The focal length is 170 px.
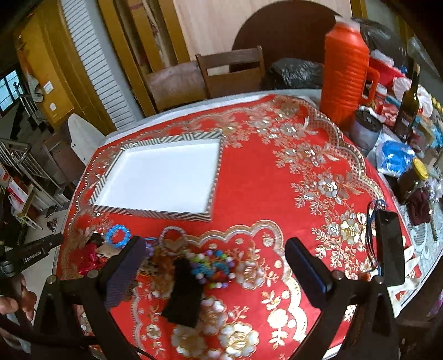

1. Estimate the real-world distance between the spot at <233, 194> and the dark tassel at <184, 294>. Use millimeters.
203
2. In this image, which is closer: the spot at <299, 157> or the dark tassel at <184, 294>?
dark tassel at <184, 294>
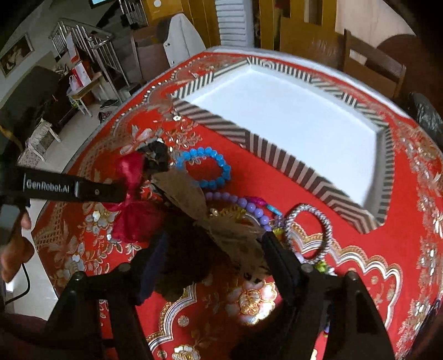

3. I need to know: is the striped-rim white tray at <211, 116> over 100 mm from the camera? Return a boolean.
true
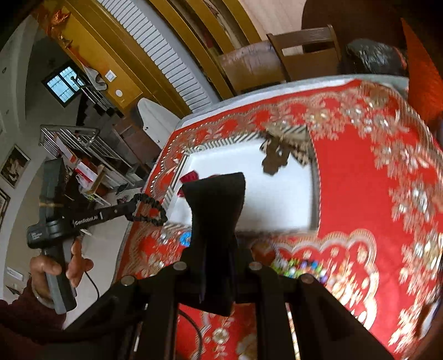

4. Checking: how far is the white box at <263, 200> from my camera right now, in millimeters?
305
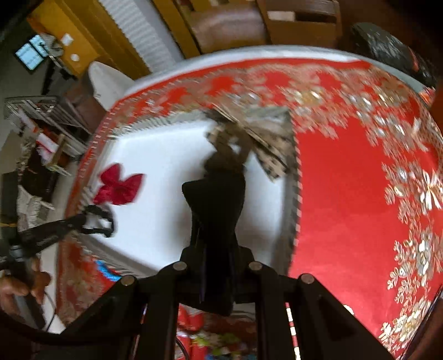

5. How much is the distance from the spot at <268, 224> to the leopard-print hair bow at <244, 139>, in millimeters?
99
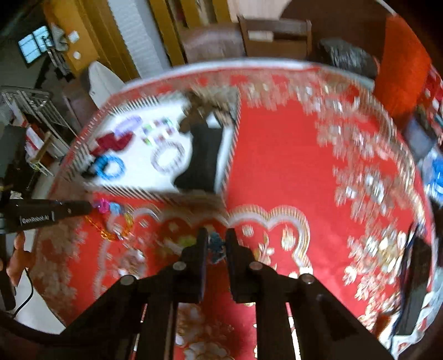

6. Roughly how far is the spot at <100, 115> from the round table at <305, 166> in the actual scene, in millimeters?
601
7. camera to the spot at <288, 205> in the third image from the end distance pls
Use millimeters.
272
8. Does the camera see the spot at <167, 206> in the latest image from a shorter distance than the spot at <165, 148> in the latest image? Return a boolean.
true
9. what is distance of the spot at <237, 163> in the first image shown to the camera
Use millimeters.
383
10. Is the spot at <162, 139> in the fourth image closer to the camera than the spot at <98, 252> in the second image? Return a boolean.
false
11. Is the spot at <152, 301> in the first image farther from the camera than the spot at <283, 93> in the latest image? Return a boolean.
false
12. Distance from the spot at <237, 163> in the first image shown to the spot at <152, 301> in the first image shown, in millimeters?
334
